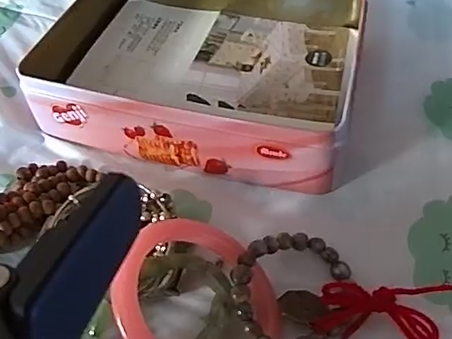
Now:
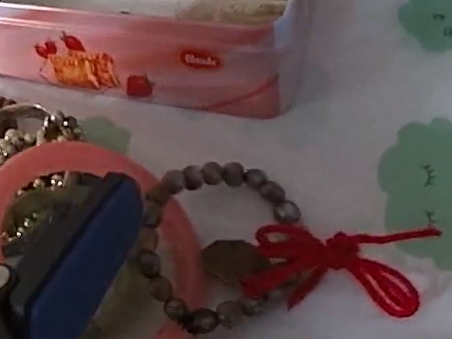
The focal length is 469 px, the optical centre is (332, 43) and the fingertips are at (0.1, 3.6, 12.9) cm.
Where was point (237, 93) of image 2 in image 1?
[299, 177]
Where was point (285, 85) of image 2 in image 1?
[337, 171]
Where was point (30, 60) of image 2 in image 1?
[116, 138]
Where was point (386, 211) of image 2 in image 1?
[414, 270]
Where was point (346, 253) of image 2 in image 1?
[386, 301]
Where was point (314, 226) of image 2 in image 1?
[363, 282]
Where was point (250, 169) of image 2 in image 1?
[313, 238]
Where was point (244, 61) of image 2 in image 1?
[310, 155]
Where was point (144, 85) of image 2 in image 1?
[221, 167]
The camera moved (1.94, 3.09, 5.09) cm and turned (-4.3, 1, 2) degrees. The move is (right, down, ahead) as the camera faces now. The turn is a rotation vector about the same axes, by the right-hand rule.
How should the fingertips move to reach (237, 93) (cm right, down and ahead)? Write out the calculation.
Same point in image 1: (299, 177)
Lens distortion: small
Without the rotation = (299, 177) rotated by (4.3, -1, -2) degrees = (295, 141)
Shift in x = 295 − 237 = 58 px
Pixels from centre = 295 − 332 = -37 px
Depth = (focal length × move right − pixels from centre × move ahead) ÷ shift = (469 × 1.94 − (-37) × 5.09) ÷ 58 = (909.86 − (-188.33)) ÷ 58 = 1098.19 ÷ 58 = 18.9 cm
Right of the camera ≈ -4.0 cm
Down from the camera ≈ 2.1 cm
Offset = (right, down, depth) − fingertips = (-4.0, 2.1, 18.9) − (0.1, 3.6, 12.9) = (-4.1, -1.5, 6.0) cm
Between the fingers? no
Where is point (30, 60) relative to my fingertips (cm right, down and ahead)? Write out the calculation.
Same point in image 1: (116, 138)
Lens distortion: too large to triangulate
Depth by eye ≈ 18.7 cm
Right of the camera ≈ -14.2 cm
Down from the camera ≈ 0.8 cm
Offset = (right, down, depth) − fingertips = (-14.2, 0.8, 18.7) − (0.1, 3.6, 12.9) = (-14.3, -2.8, 5.8) cm
Between the fingers? no
